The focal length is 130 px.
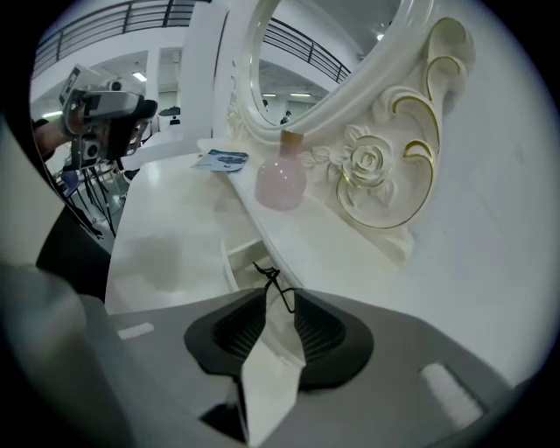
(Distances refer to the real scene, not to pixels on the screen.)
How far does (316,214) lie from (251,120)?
0.321m

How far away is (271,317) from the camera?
6.36 inches

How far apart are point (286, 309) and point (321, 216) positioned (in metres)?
0.149

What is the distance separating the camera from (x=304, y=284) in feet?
0.397

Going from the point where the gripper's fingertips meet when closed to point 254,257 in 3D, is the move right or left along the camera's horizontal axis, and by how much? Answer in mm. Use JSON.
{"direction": "left", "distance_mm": 29}

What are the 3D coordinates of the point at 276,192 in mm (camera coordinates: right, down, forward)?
(-5, -42, 182)

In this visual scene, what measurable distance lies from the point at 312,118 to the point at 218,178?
1.168 feet

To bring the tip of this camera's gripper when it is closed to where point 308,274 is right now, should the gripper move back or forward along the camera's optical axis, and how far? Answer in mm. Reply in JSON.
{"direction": "forward", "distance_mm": 23}

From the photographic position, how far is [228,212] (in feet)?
1.000

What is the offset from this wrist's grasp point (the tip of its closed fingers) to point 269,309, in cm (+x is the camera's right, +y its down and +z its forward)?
(-0.8, 7.1, 6.3)

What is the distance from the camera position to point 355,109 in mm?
126

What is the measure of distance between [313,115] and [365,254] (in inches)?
8.77

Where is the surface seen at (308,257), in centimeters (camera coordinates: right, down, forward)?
(3.1, 3.9, 14.5)

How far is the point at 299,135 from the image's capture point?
0.145 m

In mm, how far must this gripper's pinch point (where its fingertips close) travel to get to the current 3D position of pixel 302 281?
34

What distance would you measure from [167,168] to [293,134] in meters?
0.585

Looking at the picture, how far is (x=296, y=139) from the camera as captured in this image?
5.79 inches

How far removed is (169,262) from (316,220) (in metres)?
0.260

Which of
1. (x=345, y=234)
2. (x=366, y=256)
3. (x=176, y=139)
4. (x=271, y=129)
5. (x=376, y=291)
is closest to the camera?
(x=376, y=291)

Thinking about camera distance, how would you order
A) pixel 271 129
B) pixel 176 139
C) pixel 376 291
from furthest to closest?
pixel 176 139 → pixel 271 129 → pixel 376 291

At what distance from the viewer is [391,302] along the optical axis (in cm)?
11.5

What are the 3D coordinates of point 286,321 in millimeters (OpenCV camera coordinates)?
(8, 138, 160)

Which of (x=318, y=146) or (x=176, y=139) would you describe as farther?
(x=176, y=139)

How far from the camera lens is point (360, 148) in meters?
0.140

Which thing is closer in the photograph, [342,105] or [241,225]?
[342,105]

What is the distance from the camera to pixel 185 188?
1.148 ft

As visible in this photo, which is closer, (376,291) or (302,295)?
(302,295)
